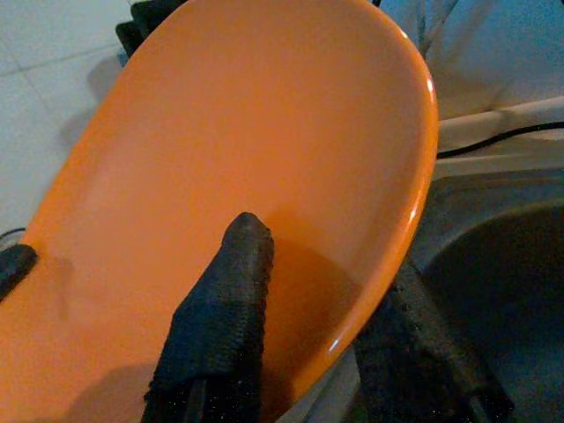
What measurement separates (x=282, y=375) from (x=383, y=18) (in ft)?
0.33

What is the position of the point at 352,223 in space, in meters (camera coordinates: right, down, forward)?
(0.018, 0.004, 0.089)

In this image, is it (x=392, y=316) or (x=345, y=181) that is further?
(x=345, y=181)

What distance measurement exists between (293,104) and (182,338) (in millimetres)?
98

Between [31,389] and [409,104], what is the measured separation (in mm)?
193

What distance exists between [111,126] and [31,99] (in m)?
0.58

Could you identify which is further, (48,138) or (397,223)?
(48,138)

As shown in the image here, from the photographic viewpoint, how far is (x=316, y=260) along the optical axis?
0.299 feet

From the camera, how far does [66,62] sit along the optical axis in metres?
0.71

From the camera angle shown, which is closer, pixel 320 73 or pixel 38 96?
pixel 320 73

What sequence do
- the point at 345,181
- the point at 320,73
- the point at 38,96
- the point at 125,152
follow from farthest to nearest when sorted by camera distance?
the point at 38,96 > the point at 125,152 > the point at 320,73 > the point at 345,181

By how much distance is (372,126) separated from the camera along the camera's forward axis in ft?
0.33

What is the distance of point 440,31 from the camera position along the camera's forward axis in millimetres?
315

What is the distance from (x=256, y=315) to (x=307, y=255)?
3.5 cm

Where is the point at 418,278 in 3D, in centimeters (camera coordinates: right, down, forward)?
(2.7, 1.5, 7.0)

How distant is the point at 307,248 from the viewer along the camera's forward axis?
98 mm

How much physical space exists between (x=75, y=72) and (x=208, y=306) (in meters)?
0.83

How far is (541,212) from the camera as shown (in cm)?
26.2

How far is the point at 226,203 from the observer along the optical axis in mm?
137

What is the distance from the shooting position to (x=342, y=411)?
18.9 centimetres

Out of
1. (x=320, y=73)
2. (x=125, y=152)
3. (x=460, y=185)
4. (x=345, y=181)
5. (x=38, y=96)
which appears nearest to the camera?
(x=345, y=181)

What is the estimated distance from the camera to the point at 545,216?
260 millimetres

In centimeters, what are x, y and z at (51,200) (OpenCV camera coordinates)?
(-15.9, -0.4, 23.8)
